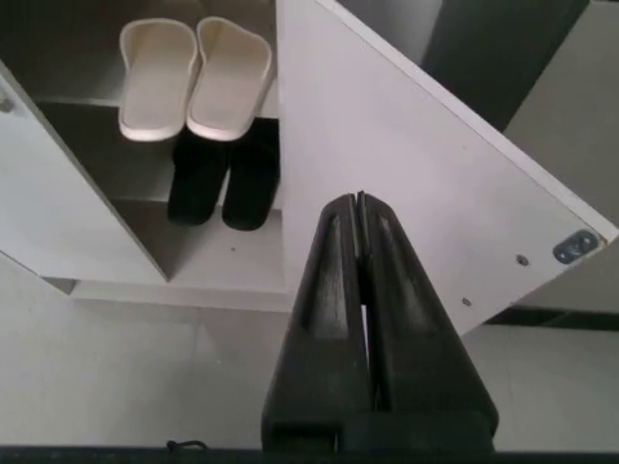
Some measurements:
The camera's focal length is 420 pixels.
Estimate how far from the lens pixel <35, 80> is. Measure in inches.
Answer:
Around 20.8 in.
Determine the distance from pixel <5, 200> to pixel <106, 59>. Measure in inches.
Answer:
Roughly 10.3 in.
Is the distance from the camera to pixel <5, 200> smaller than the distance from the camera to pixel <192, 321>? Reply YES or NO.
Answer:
YES.
